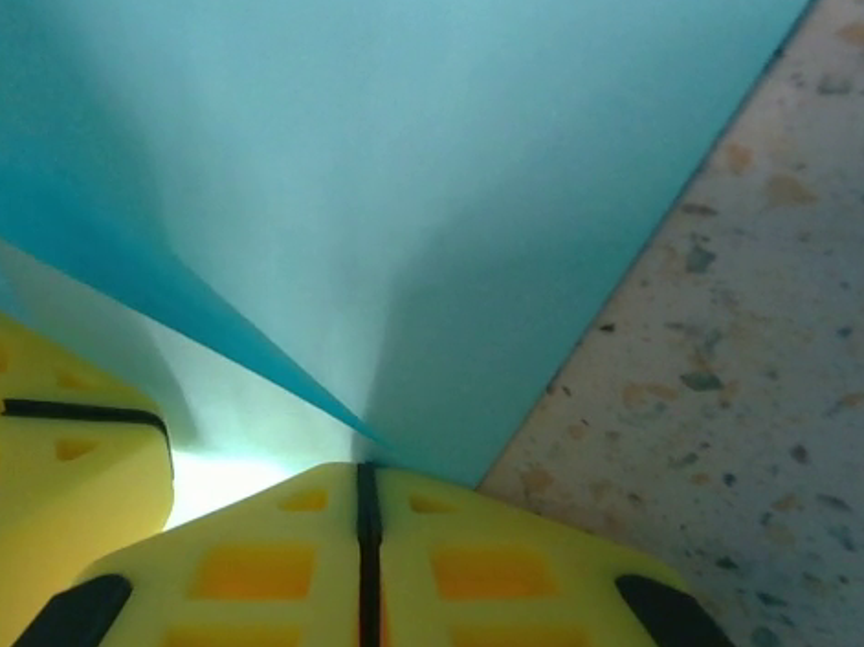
how far left right up down to get on the paper seen at (413, 61)
Use a full sentence.
=> Lining the jaws up with the paper seen at (413, 61) requires a translation of 0.4 cm to the right and 5.6 cm up.
Please tell me the depth of the paper seen at (413, 61) as seen from the camera. Use a full sentence.
=> The distance from the camera to the paper seen at (413, 61) is 7.1 cm.
